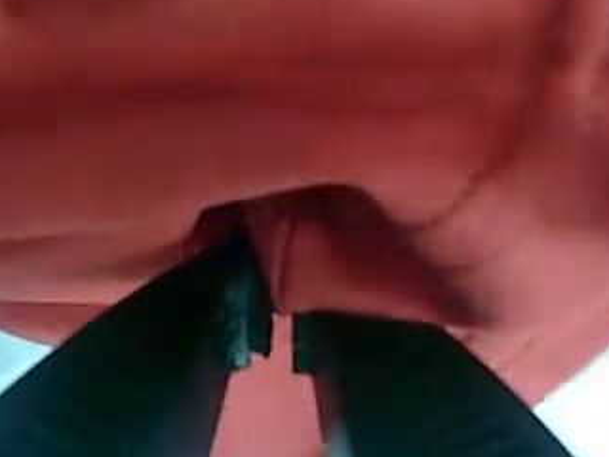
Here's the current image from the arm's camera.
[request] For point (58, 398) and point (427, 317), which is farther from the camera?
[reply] point (427, 317)
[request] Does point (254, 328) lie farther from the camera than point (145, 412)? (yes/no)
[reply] yes
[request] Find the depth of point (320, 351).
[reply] about 0.117 meters
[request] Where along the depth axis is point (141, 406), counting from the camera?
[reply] about 0.096 meters
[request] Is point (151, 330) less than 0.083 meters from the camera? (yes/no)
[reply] no
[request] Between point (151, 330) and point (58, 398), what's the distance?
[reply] about 0.017 meters
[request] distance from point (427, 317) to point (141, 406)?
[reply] about 0.043 meters
